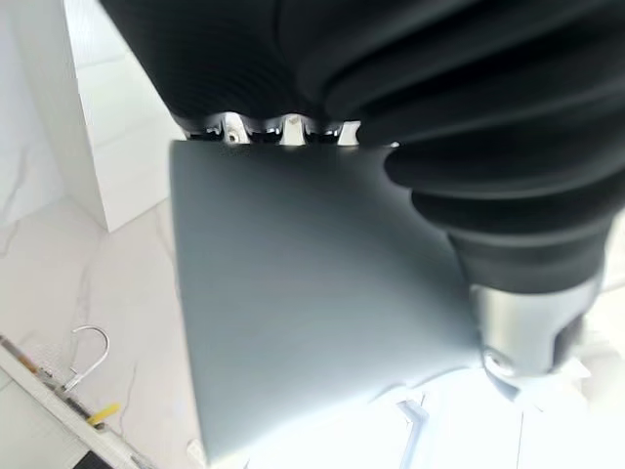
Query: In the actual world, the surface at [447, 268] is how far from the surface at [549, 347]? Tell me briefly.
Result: Somewhere around 3.0cm.
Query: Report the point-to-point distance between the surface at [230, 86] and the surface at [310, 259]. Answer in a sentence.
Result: That's roughly 4.6cm.
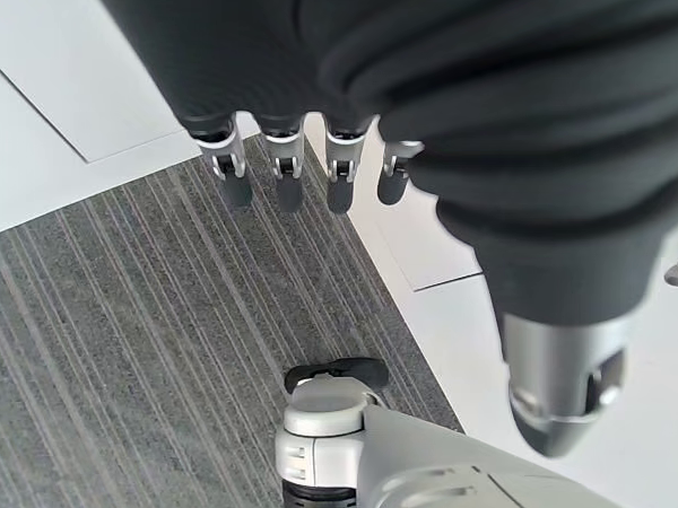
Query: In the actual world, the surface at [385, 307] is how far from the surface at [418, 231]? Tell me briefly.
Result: Somewhere around 23.1cm.
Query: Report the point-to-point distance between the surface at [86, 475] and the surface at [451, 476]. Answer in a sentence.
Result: That's roughly 68.1cm.
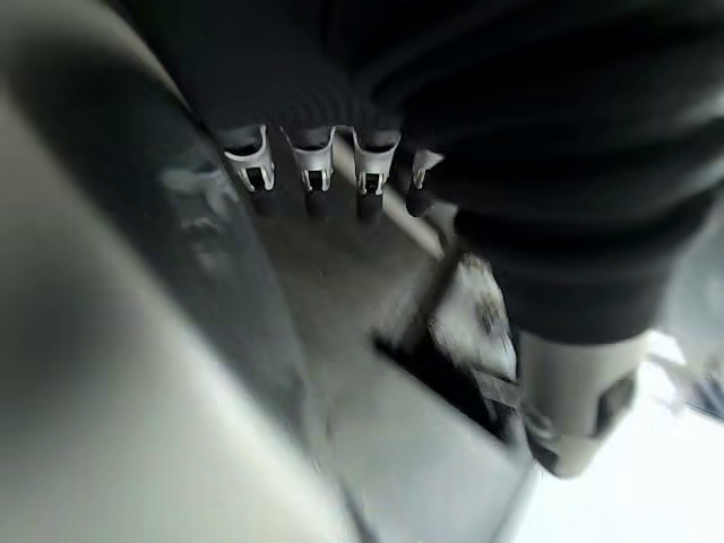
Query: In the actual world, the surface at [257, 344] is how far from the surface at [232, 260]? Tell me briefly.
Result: Somewhere around 4.3cm.
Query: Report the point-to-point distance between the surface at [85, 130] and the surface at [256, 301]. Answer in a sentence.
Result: That's roughly 9.2cm.
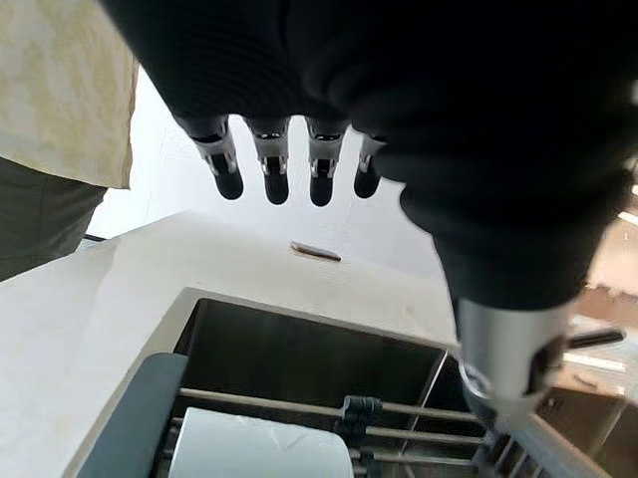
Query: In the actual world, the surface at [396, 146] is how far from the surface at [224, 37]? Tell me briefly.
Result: Somewhere around 4.1cm.
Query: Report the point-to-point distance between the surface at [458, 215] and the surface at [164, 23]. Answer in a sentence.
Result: That's roughly 7.0cm.
